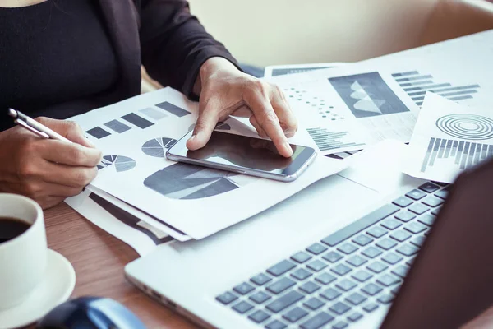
(1) Tell me the actual length of the pen clip.
Solution: ~3.6 centimetres
(2) From the image, estimate how long the smartphone really is.
Solution: ~14.8 centimetres
(3) Hey, how wide's the pen clip?
Solution: ~0.3 centimetres
(4) Estimate the silver pen's real width, not how big it looks in the image.
Solution: ~1.1 centimetres
(5) Guess how far the white paper document seen at (180, 182) is from the lens.
Solution: ~93.4 centimetres
